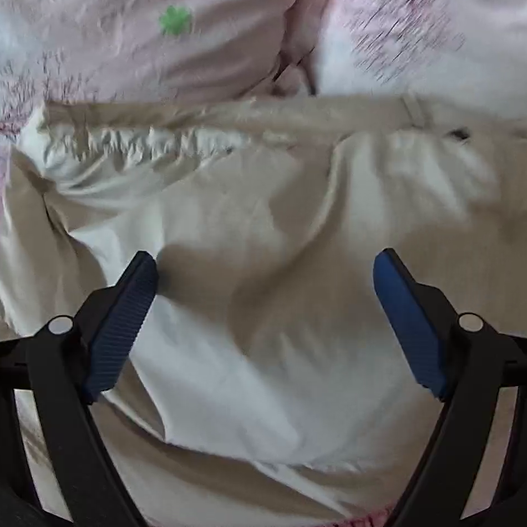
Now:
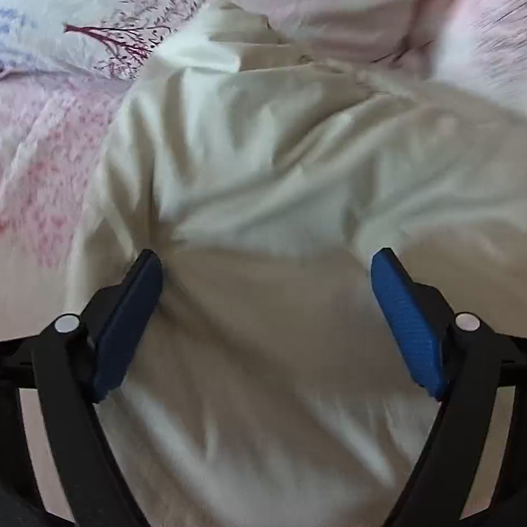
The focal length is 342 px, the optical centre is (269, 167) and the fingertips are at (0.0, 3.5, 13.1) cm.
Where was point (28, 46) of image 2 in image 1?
out of view
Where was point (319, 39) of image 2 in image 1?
[181, 86]
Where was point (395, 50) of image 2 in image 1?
[272, 70]
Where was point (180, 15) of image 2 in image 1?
[55, 98]
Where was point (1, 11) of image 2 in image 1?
out of view
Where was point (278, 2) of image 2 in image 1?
[134, 65]
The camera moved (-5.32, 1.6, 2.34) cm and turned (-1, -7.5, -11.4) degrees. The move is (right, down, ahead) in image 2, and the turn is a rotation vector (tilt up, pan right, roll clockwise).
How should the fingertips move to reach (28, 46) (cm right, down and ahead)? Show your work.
Match in image 1: out of view, so can't triangulate
Depth by eye ≈ 18.7 cm
Right of the camera ≈ -17.2 cm
Down from the camera ≈ -8.6 cm
From the fingertips = (right, down, depth) - fingertips = (-17.2, -8.6, 18.7) - (0.0, 3.5, 13.1) = (-17.2, -12.1, 5.6) cm
Is that point where the fingertips would close? no
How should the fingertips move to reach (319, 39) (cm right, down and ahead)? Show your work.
Match in image 1: (181, 86)
Lens distortion: too large to triangulate
Depth by eye ≈ 22.1 cm
Right of the camera ≈ 3.5 cm
Down from the camera ≈ -8.8 cm
From the fingertips = (right, down, depth) - fingertips = (3.5, -8.8, 22.1) - (0.0, 3.5, 13.1) = (3.5, -12.3, 9.0) cm
Is that point where the fingertips would close? no
